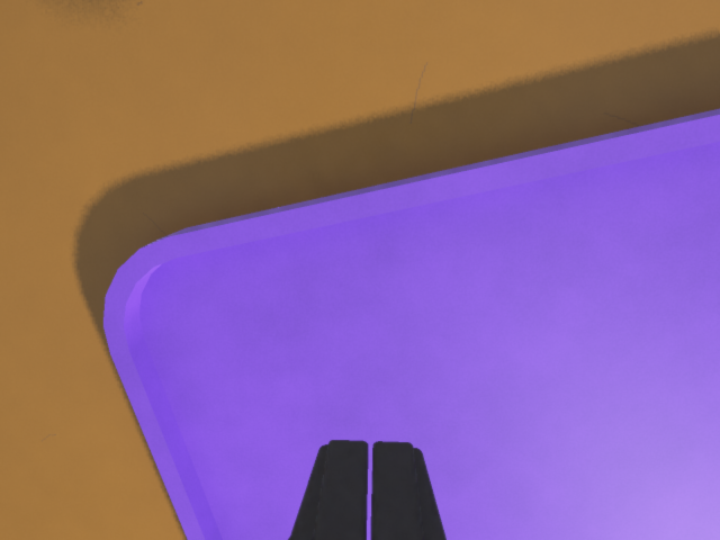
[INFO] viewer distance to the point at <678, 408>: 0.177 m
[INFO] the tray at <449, 343> camera range: 0.176 m
[INFO] depth order the point at <711, 74> vs the point at <518, 385> - farther: The point at <518, 385>
[INFO] the point at <476, 227> observed depth: 0.163 m
[INFO] the point at <99, 97> range from camera: 0.163 m
[INFO] the point at <92, 363> camera distance: 0.195 m
